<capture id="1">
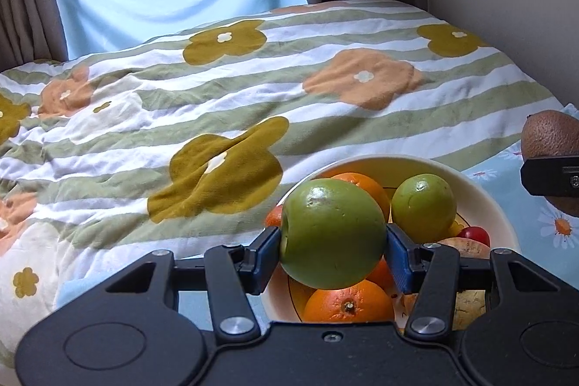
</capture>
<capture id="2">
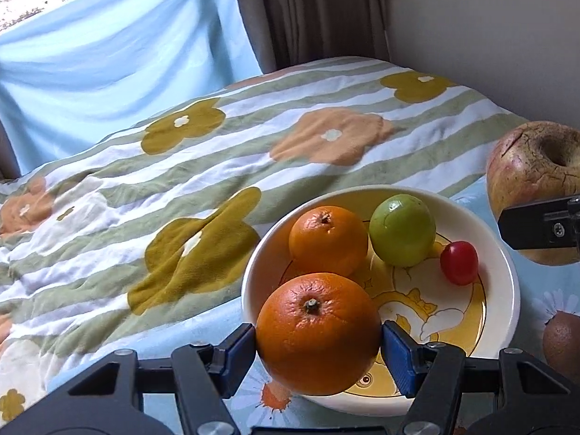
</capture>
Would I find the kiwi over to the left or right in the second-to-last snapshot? right
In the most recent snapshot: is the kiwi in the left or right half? right
